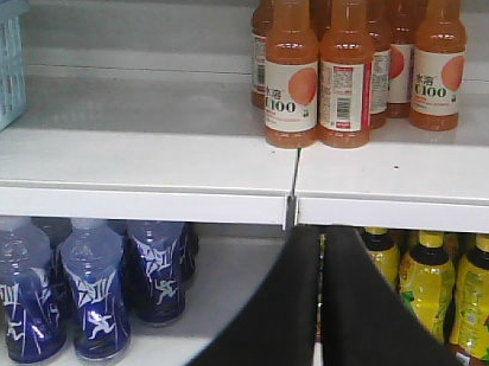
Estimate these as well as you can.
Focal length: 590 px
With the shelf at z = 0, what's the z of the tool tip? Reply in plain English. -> I'd estimate 22.9 centimetres.
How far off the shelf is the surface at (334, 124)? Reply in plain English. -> It's 3.0 centimetres up.
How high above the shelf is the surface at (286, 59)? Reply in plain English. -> It's 10.9 centimetres up.
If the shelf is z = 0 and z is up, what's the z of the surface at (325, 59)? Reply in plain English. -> Its height is 10.6 centimetres.
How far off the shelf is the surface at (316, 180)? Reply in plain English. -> Its height is 0.0 centimetres.
